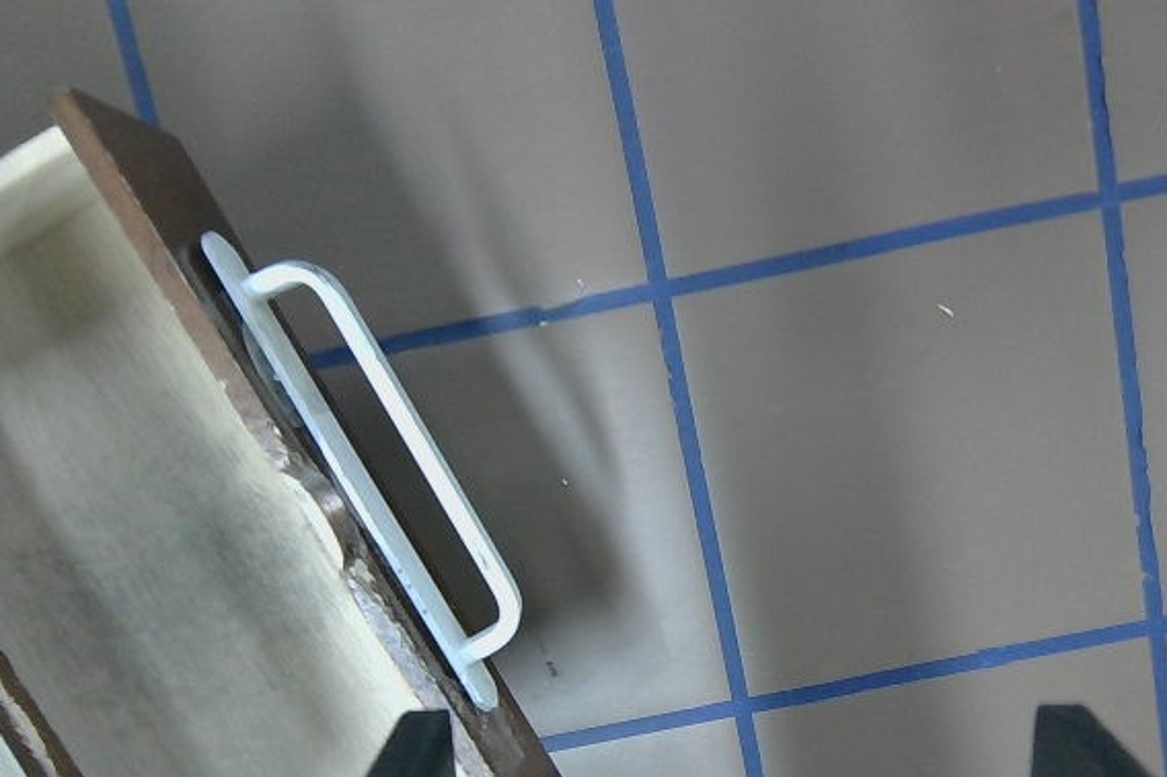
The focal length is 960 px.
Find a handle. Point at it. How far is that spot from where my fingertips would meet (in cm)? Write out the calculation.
Where the fingertips would meet: pixel (743, 723), depth ~ 15.9 cm
Handle: pixel (249, 288), depth ~ 34.5 cm
Ahead = object depth - fingertip depth = 34.5 - 15.9 = 18.6 cm
Right of the fingertips ~ -16.4 cm
Down from the fingertips ~ -11.1 cm
Distance = sqrt(ahead**2 + right**2 + down**2) = sqrt(18.6**2 + (-16.4)**2 + (-11.1)**2) = 27.2 cm
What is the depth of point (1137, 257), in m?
0.50
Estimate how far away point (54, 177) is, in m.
0.33
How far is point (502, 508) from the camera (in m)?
0.52
